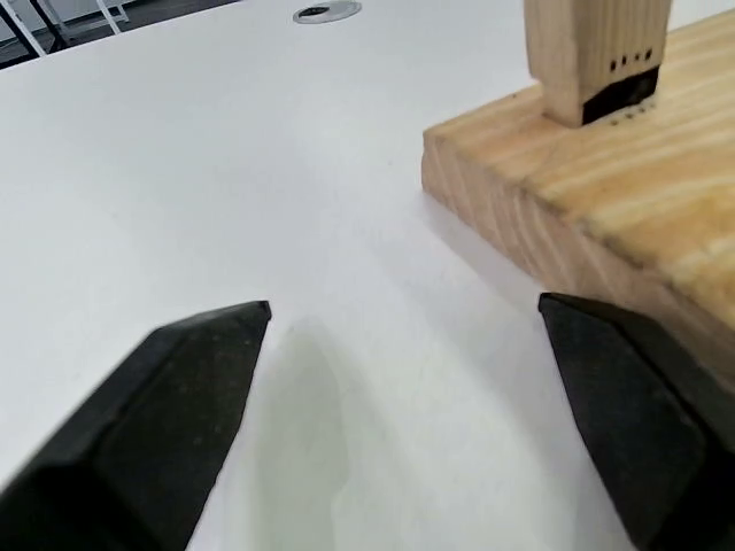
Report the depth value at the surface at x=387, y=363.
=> Around 10.5 centimeters.
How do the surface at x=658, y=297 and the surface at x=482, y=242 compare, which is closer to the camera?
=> The surface at x=658, y=297.
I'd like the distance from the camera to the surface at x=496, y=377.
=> Around 9.8 centimeters.
